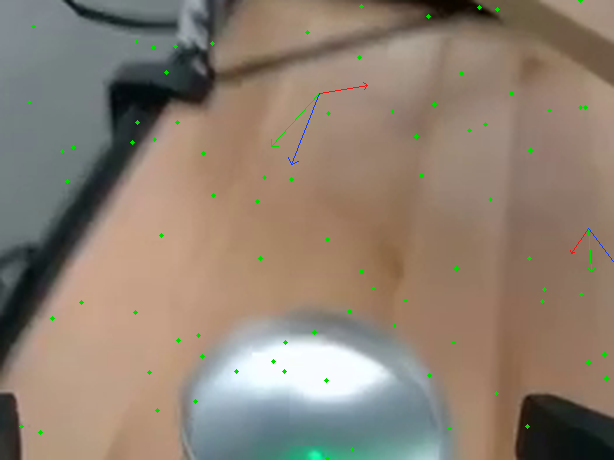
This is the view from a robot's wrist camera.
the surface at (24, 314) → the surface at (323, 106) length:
0.22 m
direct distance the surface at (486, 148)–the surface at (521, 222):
0.06 m
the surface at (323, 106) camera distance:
0.47 m
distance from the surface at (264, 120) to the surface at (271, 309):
0.15 m
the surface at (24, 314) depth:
0.32 m
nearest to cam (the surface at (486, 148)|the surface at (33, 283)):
the surface at (33, 283)
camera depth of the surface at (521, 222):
0.40 m
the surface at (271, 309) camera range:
0.34 m
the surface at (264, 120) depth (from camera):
0.45 m
